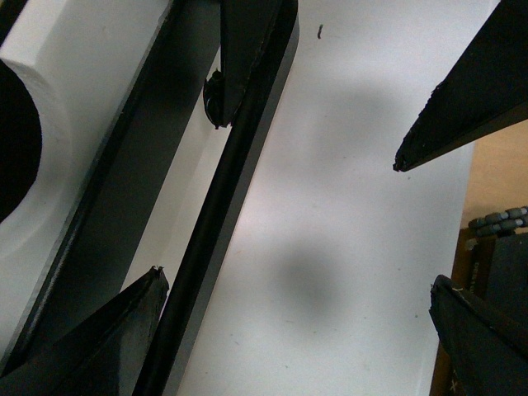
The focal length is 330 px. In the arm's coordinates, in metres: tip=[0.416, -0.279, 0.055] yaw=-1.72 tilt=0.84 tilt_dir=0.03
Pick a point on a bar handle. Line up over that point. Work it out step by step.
Bar handle: pixel (209, 223)
Going straight down, the gripper lands at: (311, 290)
Offset right in the image ≈ -0.025 m
Offset up in the image ≈ 0.014 m
Image right, in the arm's axes = (cos(yaw), sin(yaw)) = (cos(-1.72), sin(-1.72)) = (-0.149, -0.989)
Image up, in the arm's axes = (-sin(yaw), cos(yaw)) = (0.989, -0.149)
Move = offset right · image right + offset up · image up = -0.025 · (-0.149, -0.989) + 0.014 · (0.989, -0.149) = (0.018, 0.023) m
Target = tip + move = (0.416, -0.279) + (0.018, 0.023) = (0.434, -0.256) m
Distance to move = √(0.018² + 0.023²) = 0.029 m
Lined up already (within 0.02 m)? 0.029 ≥ 0.02, so no
